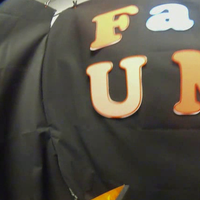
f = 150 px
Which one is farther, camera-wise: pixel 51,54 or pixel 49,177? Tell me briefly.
Between pixel 51,54 and pixel 49,177, the one lying at greater depth is pixel 51,54.
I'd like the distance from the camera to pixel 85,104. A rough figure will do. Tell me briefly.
The range from the camera to pixel 85,104 is 35 inches.
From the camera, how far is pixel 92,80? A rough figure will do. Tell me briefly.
The camera sees pixel 92,80 at a depth of 34 inches.
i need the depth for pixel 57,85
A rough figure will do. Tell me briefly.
The distance from the camera to pixel 57,85 is 38 inches.
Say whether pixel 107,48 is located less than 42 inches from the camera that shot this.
yep
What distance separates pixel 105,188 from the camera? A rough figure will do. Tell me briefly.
Pixel 105,188 appears at a camera distance of 34 inches.
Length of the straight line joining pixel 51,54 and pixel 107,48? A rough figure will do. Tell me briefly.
The distance of pixel 51,54 from pixel 107,48 is about 16 inches.
